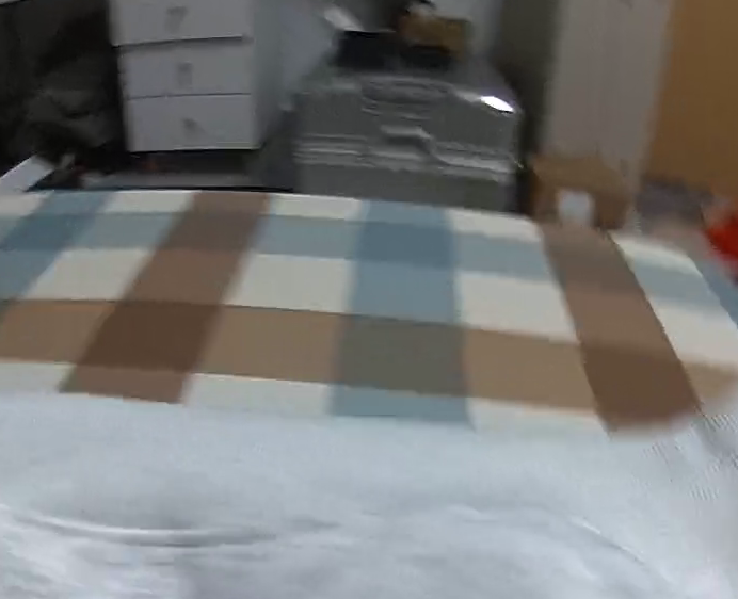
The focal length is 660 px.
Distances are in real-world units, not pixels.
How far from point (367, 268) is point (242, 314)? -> Estimated: 9.1 centimetres.
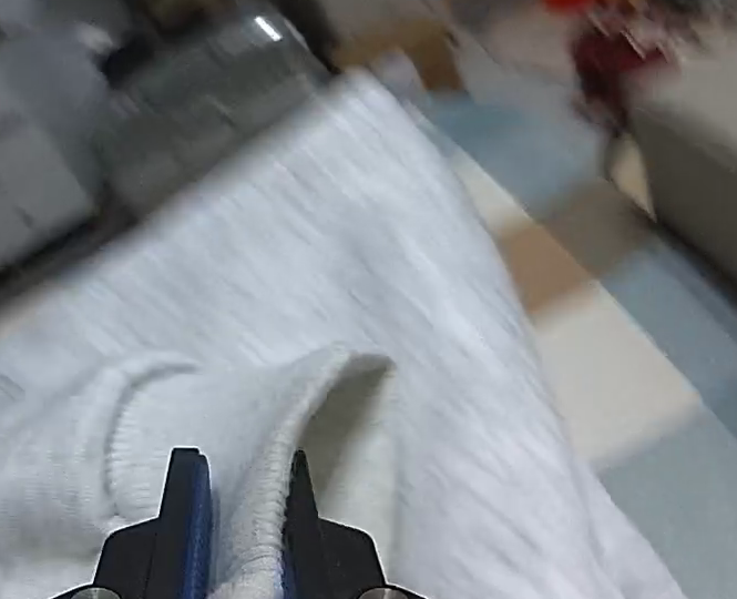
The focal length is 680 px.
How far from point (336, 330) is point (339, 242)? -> Estimated: 3.1 centimetres.
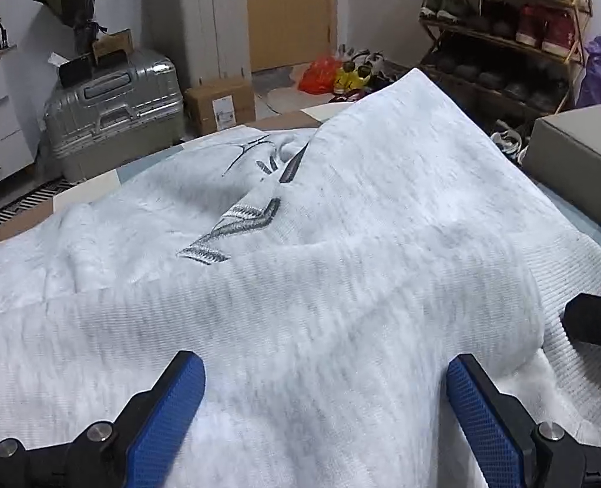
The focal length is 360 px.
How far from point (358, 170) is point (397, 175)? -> Estimated: 2.3 centimetres.
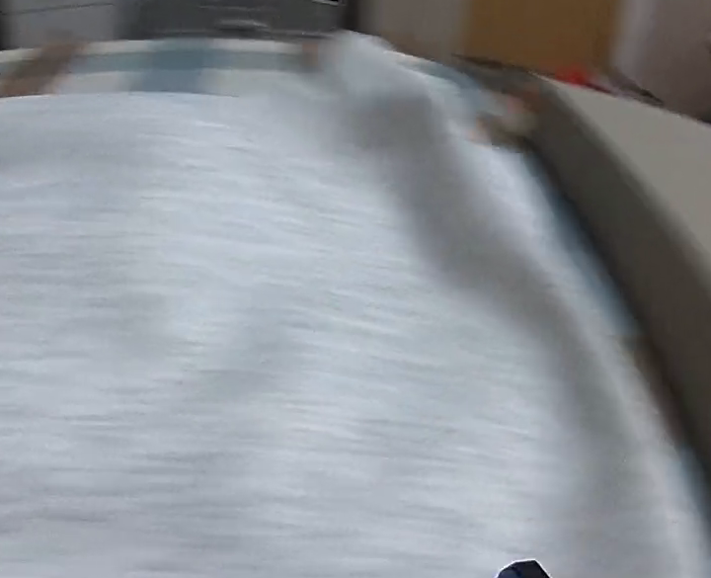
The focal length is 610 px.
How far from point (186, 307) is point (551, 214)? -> Estimated: 28.1 centimetres.
